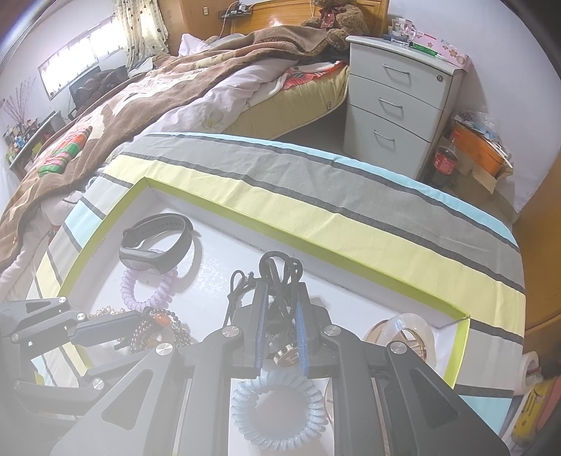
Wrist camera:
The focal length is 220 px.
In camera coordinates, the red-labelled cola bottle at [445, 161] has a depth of 0.633 metres.
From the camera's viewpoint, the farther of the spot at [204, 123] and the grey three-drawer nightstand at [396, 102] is the grey three-drawer nightstand at [396, 102].
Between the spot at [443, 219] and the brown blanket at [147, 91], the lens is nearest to the spot at [443, 219].
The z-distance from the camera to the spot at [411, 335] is 0.084 metres.
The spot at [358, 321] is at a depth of 0.120 metres.
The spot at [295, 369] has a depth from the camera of 0.106 metres.
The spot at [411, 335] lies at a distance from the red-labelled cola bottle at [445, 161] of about 0.881 metres.
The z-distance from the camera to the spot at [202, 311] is 0.132 metres.
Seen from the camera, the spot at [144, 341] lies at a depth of 0.107 metres.
